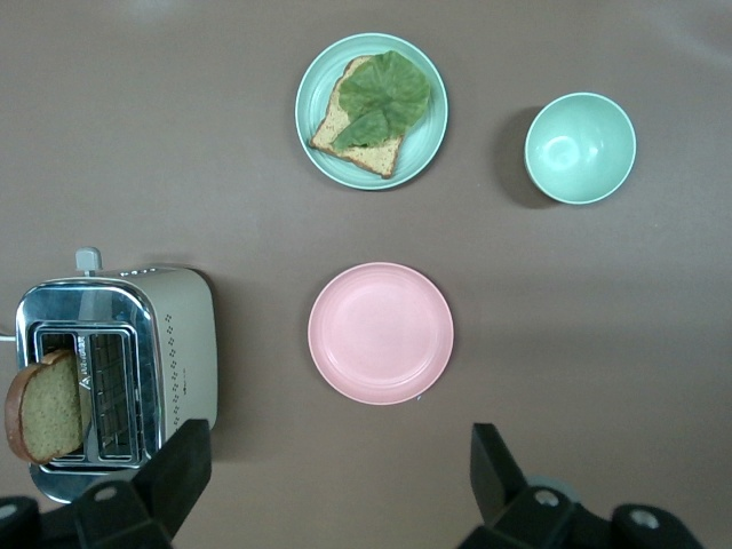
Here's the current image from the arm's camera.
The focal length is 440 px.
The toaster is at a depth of 45.5 cm.
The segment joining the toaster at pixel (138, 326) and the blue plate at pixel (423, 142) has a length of 40.9 cm.
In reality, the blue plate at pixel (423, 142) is 20.0 cm wide.
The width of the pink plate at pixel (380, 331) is 20.0 cm.
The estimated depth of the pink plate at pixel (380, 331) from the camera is 62.6 cm.
